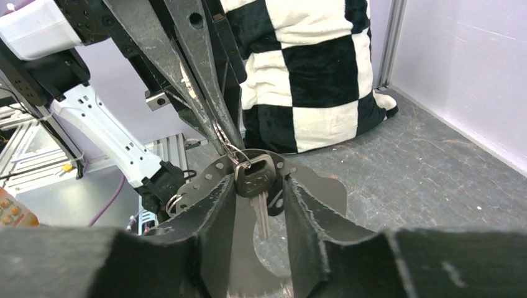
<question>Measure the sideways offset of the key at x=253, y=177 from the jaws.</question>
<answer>left by 0.3 centimeters</answer>
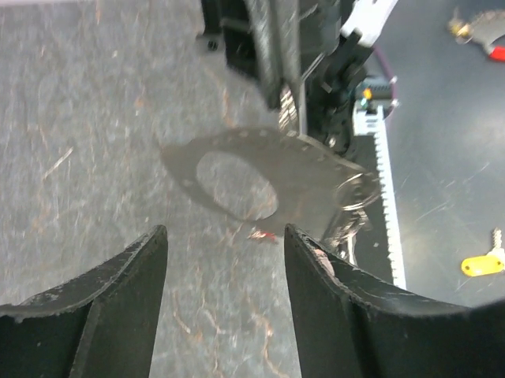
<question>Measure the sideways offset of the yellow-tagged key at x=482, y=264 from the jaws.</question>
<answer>right by 32.9 centimeters</answer>
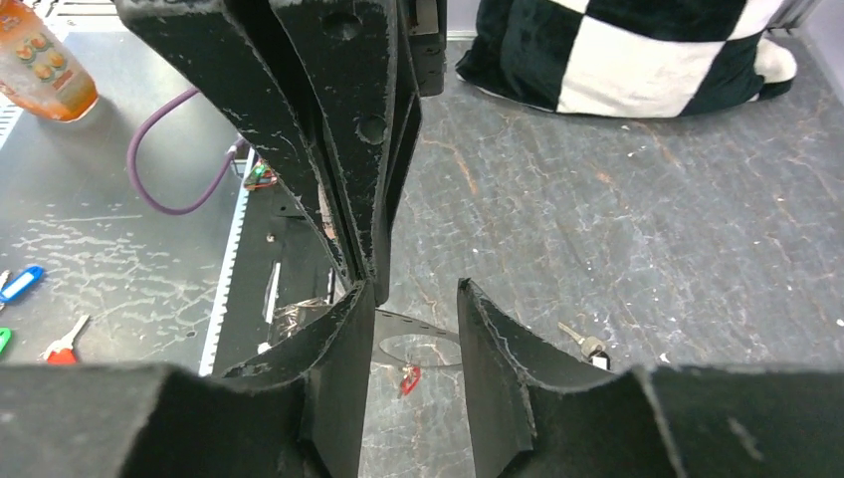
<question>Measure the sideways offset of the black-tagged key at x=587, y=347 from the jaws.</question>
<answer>right by 17.7 centimeters</answer>
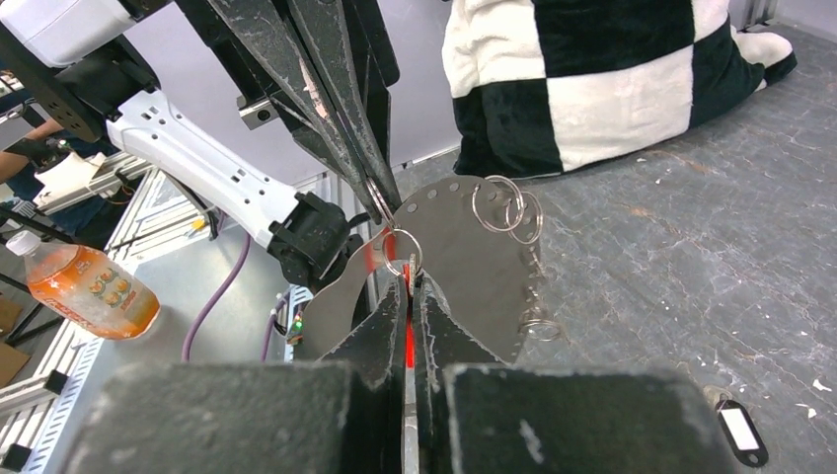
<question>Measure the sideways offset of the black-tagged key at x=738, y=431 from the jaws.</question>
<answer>right by 25.0 centimeters</answer>
